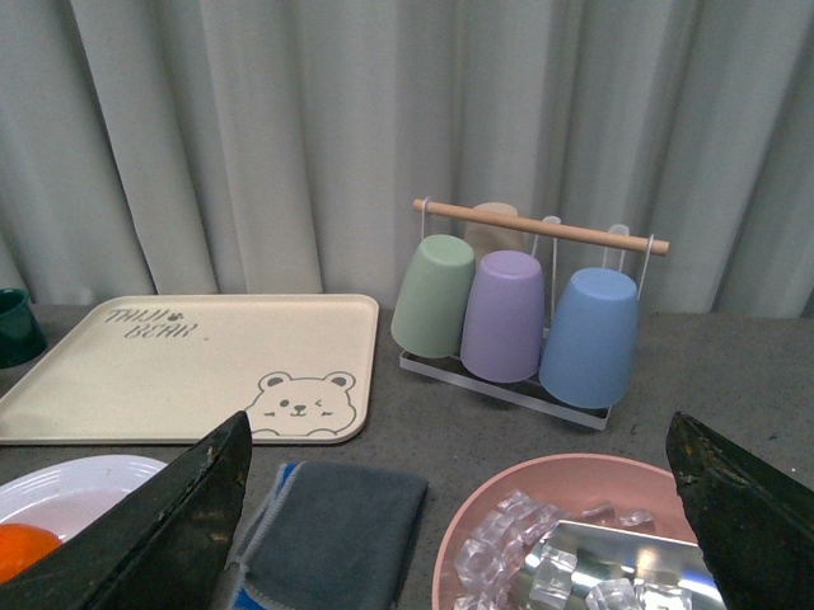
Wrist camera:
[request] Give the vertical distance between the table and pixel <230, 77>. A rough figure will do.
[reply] 296 mm
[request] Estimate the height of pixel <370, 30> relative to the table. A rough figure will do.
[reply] 337 mm
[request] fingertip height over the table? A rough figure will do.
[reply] 279 mm
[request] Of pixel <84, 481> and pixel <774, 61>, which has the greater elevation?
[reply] pixel <774, 61>
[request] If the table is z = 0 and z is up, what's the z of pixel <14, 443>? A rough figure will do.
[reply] 0 mm
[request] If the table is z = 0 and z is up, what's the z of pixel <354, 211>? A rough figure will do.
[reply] 139 mm
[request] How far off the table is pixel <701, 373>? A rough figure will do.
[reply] 0 mm
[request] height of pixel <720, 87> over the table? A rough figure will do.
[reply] 278 mm
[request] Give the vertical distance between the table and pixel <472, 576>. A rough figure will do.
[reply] 73 mm
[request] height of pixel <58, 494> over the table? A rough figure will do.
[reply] 22 mm
